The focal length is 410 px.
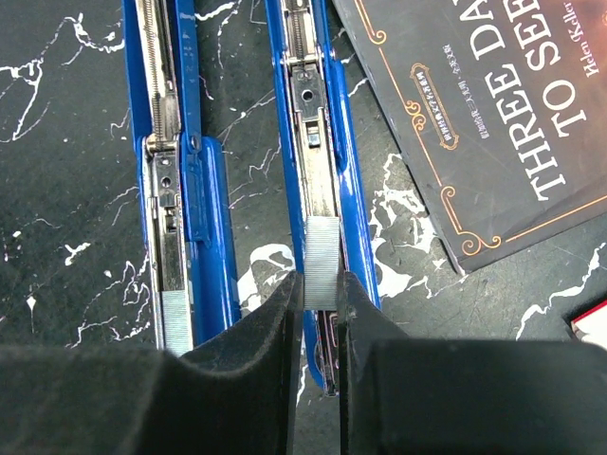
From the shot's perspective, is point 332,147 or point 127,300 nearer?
point 332,147

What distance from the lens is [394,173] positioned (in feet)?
0.61

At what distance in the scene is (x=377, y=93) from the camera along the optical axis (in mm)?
177

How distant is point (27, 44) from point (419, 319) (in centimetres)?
22.9

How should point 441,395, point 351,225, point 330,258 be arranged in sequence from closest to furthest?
point 441,395
point 330,258
point 351,225

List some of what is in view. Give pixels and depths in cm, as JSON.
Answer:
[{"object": "book", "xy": [556, 114], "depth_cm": 16.4}]

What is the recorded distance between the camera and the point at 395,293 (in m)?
0.19

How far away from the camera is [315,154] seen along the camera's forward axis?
0.16 metres

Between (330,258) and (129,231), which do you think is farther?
(129,231)

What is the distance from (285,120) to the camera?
16.8 cm

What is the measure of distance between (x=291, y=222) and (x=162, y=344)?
0.240 ft

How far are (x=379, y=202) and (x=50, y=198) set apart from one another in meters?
0.16

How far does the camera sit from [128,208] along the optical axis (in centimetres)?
20.5

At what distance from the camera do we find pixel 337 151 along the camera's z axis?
0.546 ft

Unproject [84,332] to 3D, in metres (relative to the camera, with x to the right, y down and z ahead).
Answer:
(-0.107, 0.052, 0.211)

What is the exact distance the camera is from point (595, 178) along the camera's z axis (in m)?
0.16

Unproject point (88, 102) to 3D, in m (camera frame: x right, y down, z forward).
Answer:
(-0.102, -0.060, 0.207)

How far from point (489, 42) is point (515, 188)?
6.2 cm
